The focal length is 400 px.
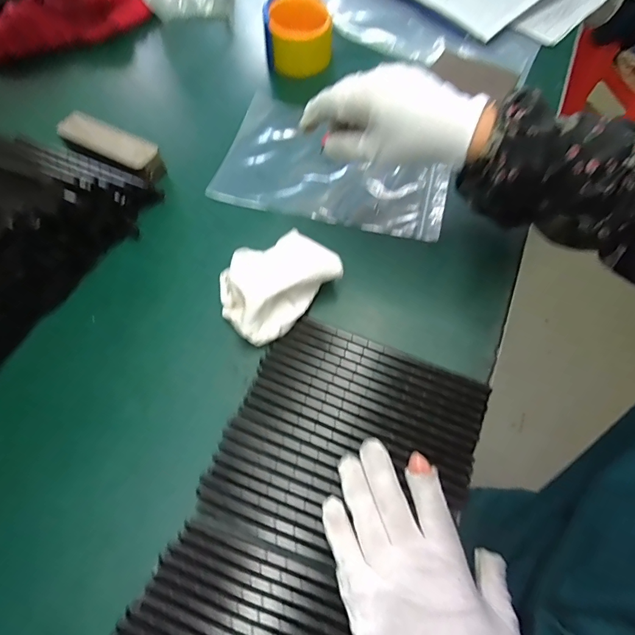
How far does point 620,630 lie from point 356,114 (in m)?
0.33

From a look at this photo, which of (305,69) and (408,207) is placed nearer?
(408,207)

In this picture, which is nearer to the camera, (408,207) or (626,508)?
(626,508)

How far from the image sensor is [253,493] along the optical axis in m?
0.28

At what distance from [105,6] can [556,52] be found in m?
0.63

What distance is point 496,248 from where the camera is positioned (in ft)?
1.18

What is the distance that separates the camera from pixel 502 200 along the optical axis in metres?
0.30

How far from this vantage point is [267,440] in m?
0.29

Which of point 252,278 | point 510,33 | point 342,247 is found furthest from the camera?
point 510,33

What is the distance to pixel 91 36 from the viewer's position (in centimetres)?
56.0

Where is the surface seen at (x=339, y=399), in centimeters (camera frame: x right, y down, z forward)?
(1.7, 6.3, 30.6)

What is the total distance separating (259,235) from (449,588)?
0.33m

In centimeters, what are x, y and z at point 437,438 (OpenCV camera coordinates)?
(8.8, 8.9, 29.0)

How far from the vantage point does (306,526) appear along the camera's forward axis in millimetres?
266

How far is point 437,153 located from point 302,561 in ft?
0.96

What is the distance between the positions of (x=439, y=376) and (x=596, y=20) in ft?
2.66

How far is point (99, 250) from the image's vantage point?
1.219 ft

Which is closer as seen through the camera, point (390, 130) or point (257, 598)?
point (257, 598)

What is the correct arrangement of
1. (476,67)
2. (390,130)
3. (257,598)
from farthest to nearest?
(476,67), (390,130), (257,598)

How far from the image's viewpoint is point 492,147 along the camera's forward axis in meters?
0.27

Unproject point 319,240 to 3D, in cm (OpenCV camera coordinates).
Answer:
(0.2, -7.7, 39.4)

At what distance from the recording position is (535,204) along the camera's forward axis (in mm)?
303

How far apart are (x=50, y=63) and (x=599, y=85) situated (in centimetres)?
189.8
